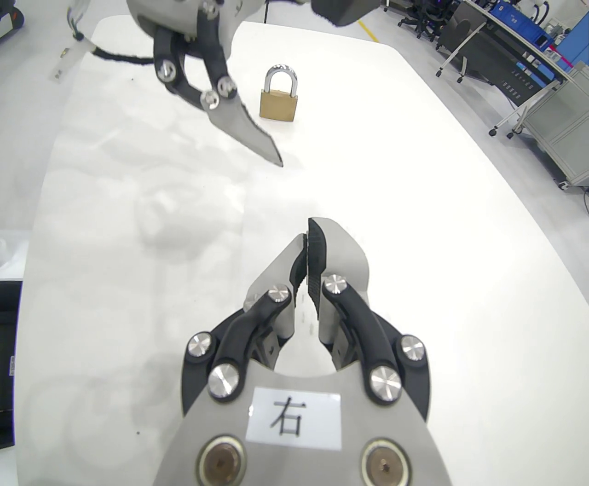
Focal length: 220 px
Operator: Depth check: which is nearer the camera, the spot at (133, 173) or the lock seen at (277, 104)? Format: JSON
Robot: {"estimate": "spot at (133, 173)"}
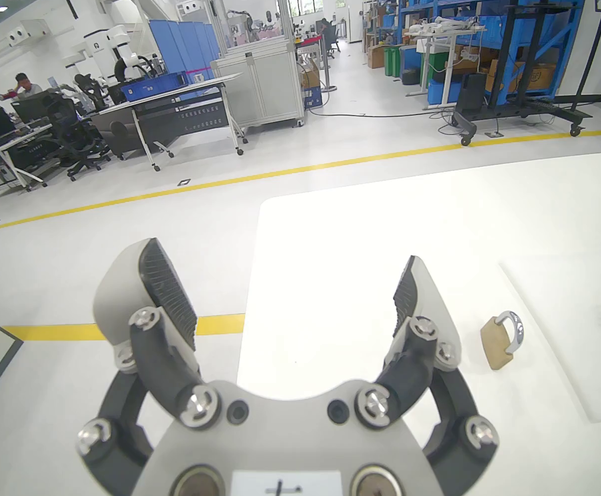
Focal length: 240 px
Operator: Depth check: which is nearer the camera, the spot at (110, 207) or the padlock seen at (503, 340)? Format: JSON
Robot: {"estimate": "padlock seen at (503, 340)"}
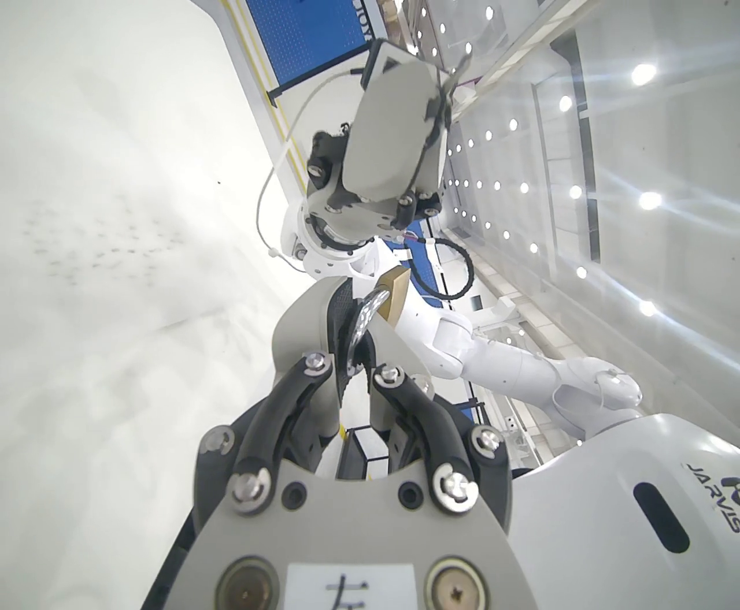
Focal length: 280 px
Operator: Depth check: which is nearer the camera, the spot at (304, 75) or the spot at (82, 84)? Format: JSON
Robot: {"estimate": "spot at (82, 84)"}
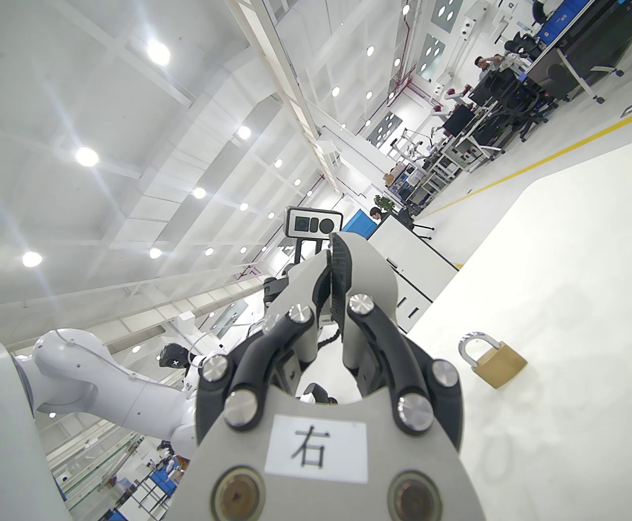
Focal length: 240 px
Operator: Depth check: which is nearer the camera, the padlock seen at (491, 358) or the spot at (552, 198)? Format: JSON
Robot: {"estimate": "padlock seen at (491, 358)"}
